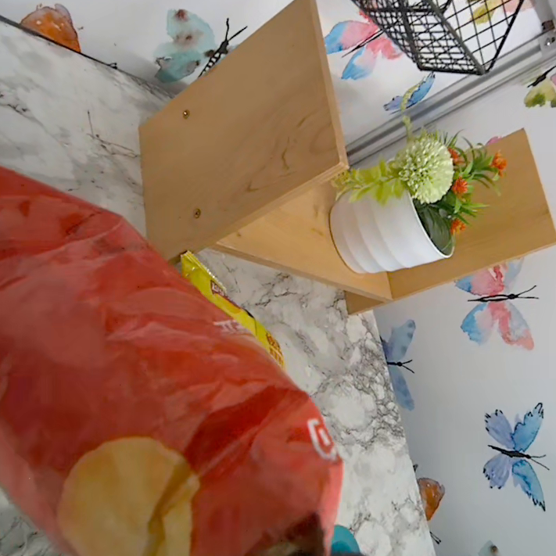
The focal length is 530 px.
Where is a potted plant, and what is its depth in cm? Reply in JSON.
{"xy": [406, 204], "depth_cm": 56.5}
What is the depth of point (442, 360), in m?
0.85
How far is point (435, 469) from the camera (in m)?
0.85
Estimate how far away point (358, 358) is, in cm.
76.7
